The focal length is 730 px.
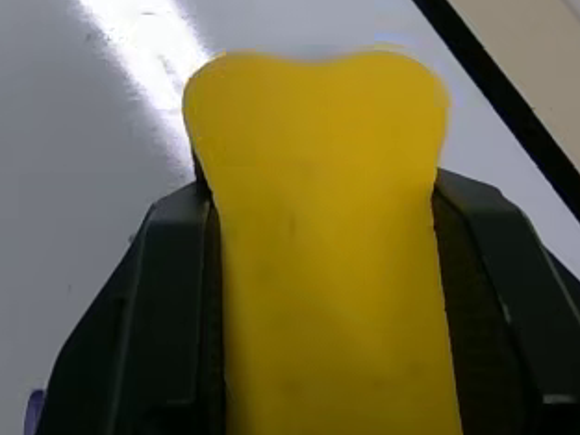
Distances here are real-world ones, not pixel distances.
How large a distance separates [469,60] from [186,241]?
0.06m

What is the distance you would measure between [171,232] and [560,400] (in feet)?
0.14

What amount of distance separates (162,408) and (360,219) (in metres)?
0.04

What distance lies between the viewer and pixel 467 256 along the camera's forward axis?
0.262ft

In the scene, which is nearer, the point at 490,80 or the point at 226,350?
the point at 226,350

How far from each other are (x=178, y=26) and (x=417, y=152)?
0.04 m

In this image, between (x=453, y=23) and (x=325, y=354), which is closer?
(x=325, y=354)

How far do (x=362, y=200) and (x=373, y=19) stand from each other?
0.04m

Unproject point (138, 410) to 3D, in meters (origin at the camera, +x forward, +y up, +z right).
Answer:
(0.063, -0.016, -0.013)

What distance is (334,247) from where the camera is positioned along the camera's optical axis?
0.291 ft

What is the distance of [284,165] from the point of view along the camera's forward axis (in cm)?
9.2

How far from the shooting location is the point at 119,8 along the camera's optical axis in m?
0.11

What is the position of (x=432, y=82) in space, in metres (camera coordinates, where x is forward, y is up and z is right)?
(0.102, 0.019, 0.020)

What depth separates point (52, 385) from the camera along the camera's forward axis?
2.62 inches

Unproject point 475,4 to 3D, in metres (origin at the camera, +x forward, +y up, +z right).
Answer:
(0.117, 0.035, 0.030)

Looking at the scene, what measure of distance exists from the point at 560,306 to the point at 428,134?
32 mm

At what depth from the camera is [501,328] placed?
2.78 inches

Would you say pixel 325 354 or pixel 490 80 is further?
pixel 490 80

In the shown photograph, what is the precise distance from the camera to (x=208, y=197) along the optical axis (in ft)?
0.30

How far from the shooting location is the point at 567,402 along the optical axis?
0.07m

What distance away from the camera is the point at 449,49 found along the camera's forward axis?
0.379 ft
